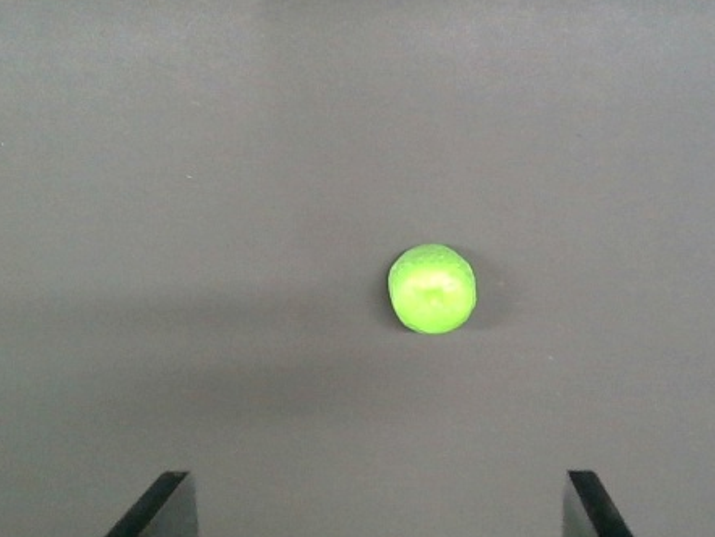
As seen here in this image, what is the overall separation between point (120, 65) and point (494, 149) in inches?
12.83

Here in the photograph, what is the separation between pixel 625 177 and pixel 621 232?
0.05m

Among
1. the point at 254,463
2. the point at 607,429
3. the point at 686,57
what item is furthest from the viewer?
the point at 254,463

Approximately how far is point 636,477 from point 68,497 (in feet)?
1.86

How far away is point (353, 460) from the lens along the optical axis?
0.61 meters

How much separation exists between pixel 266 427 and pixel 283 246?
0.591 ft

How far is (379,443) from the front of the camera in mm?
607

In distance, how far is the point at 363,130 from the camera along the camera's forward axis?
541mm

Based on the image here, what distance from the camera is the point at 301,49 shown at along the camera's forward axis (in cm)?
53.0

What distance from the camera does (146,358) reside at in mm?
606

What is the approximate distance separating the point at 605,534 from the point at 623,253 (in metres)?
0.47

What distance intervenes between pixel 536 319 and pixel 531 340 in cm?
2.1

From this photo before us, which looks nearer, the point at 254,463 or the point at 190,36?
the point at 190,36

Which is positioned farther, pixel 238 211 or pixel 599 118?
pixel 238 211

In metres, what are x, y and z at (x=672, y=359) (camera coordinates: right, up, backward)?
(0.295, -0.086, -0.562)

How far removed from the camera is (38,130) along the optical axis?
56.6cm

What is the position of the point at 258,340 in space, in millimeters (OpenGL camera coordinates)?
(-92, -67, -593)

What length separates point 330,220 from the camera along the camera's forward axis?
1.841 feet

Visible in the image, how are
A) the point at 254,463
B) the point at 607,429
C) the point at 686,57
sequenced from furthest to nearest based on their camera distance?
the point at 254,463 → the point at 607,429 → the point at 686,57

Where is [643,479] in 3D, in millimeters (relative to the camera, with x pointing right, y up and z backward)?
(281, -208, -592)

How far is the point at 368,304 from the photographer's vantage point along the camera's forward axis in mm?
576

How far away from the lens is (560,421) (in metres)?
0.59

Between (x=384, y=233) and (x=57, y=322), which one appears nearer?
(x=384, y=233)
